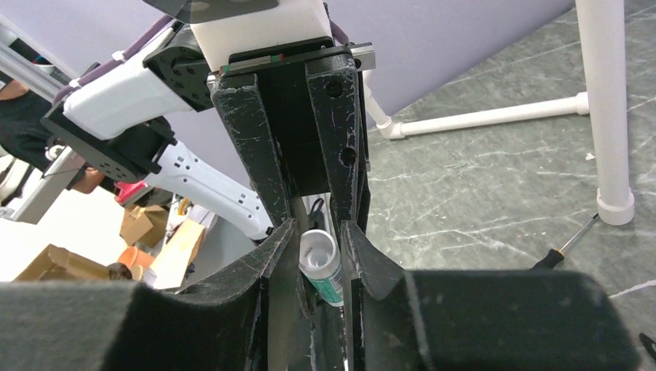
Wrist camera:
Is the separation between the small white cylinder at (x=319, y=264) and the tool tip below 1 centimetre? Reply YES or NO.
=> NO
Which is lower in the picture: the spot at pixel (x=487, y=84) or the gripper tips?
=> the gripper tips
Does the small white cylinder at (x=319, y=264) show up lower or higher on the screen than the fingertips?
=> lower
